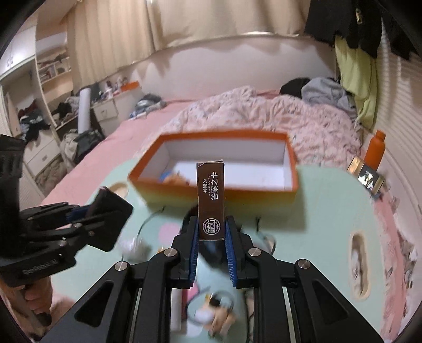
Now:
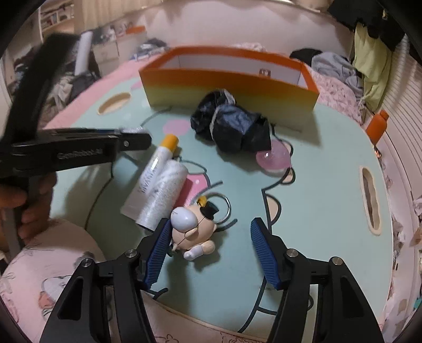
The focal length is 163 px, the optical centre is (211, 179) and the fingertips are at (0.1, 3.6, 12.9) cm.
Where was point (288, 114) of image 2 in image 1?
[270, 210]
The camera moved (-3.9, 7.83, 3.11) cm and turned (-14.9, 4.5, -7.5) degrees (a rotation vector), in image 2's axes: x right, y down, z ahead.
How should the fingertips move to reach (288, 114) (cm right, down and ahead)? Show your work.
Match in image 1: (270, 210)
Lens distortion: too large to triangulate
Estimated depth ≈ 17.7 cm
Right of the camera ≈ 9.8 cm
Down from the camera ≈ -8.2 cm
From the fingertips = (right, down, depth) - fingertips = (9.8, -8.2, 17.7) - (0.1, 3.6, 12.9) = (9.7, -11.8, 4.8) cm
Between the fingers? no
